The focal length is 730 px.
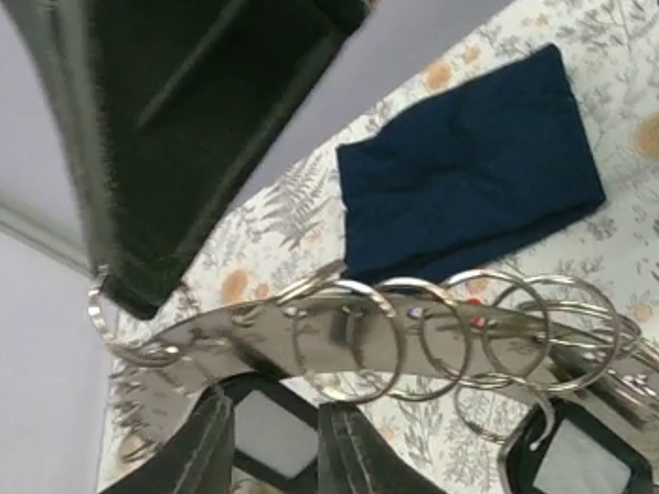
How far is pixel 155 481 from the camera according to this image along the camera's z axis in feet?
0.31

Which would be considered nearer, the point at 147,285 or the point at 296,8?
the point at 147,285

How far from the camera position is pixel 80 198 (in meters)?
0.15

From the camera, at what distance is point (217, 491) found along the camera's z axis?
123 mm

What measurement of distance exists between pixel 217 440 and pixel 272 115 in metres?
0.08

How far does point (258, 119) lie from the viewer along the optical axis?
167 millimetres

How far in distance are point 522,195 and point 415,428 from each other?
0.19 meters

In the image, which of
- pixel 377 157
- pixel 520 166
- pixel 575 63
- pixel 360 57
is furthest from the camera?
pixel 360 57

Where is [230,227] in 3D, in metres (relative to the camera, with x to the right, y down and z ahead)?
(-0.118, -0.022, 0.868)

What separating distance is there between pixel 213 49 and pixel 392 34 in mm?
655

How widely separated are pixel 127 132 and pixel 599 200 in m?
0.44

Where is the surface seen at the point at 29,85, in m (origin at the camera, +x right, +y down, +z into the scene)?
(-0.327, -0.174, 0.797)

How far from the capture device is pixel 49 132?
0.84 meters

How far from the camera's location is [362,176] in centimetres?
66.7

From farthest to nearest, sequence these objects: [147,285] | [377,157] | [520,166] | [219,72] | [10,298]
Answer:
[10,298] > [377,157] > [520,166] > [219,72] > [147,285]

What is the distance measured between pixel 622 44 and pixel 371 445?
55.8 cm

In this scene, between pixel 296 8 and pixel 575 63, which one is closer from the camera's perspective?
pixel 296 8

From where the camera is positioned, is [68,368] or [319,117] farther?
[68,368]

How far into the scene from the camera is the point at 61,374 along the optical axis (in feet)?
2.87

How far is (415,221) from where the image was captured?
0.61 m

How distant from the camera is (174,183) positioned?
14.7 cm

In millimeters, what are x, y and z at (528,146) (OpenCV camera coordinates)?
(146, -73, 562)

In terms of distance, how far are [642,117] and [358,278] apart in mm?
247
